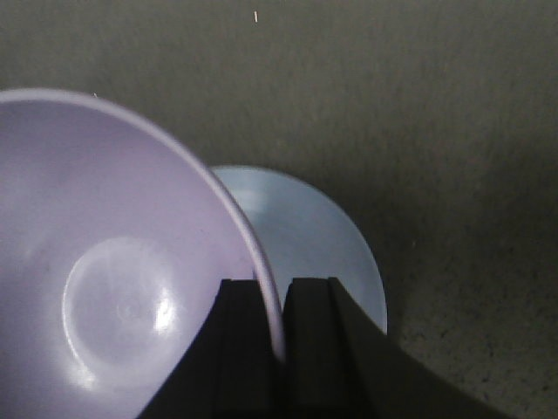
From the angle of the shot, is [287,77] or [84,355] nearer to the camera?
[84,355]

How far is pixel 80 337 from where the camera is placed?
0.164 m

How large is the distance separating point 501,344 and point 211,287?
218 mm

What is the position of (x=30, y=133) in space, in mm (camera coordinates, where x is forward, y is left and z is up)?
(133, 76, 19)

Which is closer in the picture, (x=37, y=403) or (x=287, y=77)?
(x=37, y=403)

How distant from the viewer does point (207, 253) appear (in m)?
0.150

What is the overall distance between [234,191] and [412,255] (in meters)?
0.141

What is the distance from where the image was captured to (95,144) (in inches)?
5.44

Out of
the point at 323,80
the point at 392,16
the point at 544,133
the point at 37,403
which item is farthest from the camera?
the point at 392,16

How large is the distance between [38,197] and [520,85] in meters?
0.391

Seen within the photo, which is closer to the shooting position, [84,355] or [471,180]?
[84,355]

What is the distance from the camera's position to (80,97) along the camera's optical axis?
11.9 centimetres

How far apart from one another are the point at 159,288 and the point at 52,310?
1.63 inches

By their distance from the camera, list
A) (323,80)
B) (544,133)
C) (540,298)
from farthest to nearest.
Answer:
(323,80)
(544,133)
(540,298)

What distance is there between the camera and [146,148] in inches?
5.33

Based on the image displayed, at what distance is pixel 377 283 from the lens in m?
0.285

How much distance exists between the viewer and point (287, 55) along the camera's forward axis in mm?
455

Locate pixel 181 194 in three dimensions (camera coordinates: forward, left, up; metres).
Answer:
(0.144, 0.032, 0.001)

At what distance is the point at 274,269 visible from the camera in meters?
0.312

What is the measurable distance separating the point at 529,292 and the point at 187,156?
0.272 metres

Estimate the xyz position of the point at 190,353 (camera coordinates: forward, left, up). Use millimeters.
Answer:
(83, 17, -30)

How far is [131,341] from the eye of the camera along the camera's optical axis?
0.529 feet

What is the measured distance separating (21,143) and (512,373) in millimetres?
289
